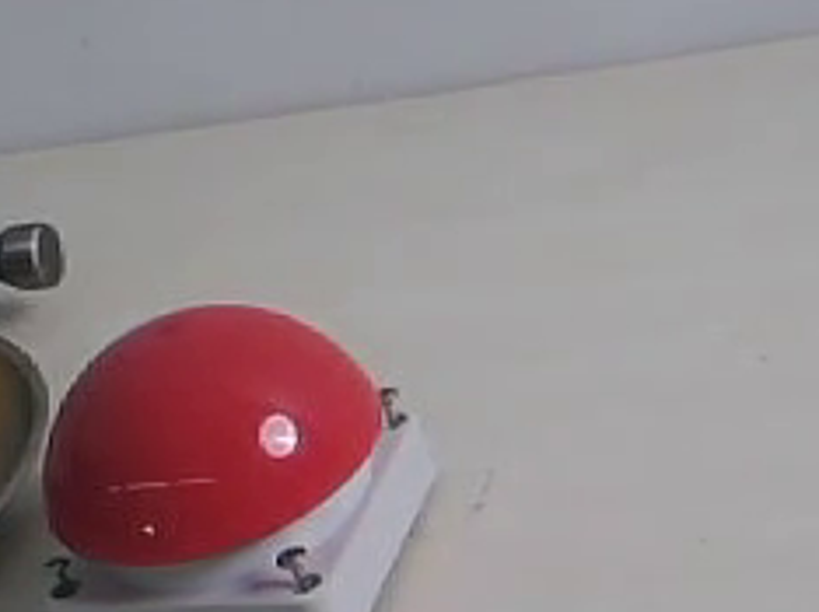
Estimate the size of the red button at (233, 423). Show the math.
True size ≈ 8.9 cm
Edge pixels: (44, 477), (371, 384)
Size in the image = sqrt((371 - 44)^2 + (477 - 384)^2) = 340 px
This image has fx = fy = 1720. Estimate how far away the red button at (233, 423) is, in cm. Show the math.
Distance from the camera = focal length * true size / size in the image = 1720 * 8.9 / 340 = 45.0 cm
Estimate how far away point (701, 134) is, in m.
0.638
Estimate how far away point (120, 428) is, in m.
0.442
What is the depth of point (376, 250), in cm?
62.8
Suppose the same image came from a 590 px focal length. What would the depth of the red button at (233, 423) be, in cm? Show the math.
Distance from the camera = focal length * true size / size in the image = 590 * 8.9 / 340 = 15.4 cm
